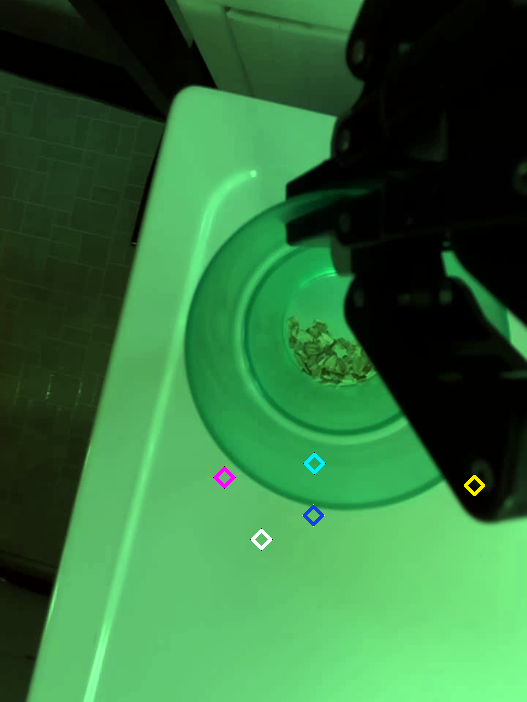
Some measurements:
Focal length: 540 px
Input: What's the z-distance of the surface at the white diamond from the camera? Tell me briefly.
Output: Maybe 322 millimeters.
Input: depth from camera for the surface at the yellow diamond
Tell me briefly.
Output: Approximately 87 millimeters.
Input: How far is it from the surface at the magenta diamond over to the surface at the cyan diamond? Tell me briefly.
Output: I get 151 millimeters.
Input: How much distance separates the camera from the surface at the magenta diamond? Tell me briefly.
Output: 322 millimeters from the camera.
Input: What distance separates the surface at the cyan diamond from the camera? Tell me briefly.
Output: Roughly 181 millimeters from the viewpoint.
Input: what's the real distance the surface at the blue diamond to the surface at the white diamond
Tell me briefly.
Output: roughly 34 millimeters
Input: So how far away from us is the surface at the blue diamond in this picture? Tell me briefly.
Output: Roughly 318 millimeters from the viewpoint.
